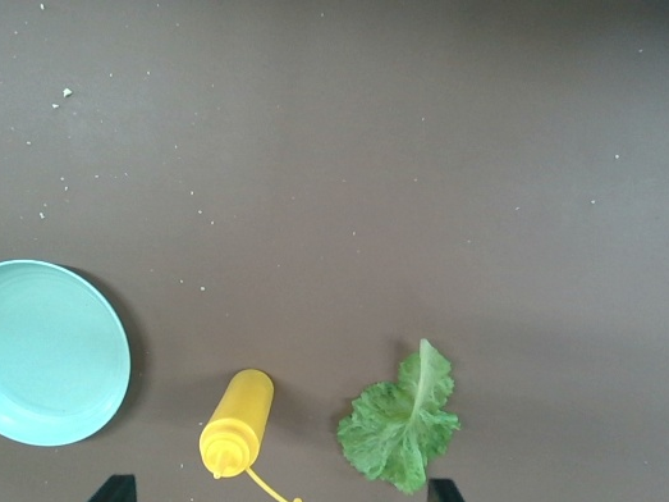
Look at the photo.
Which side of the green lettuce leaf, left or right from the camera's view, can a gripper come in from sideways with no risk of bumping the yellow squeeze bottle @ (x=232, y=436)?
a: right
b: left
a
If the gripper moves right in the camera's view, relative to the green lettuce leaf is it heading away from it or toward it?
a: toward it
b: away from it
a
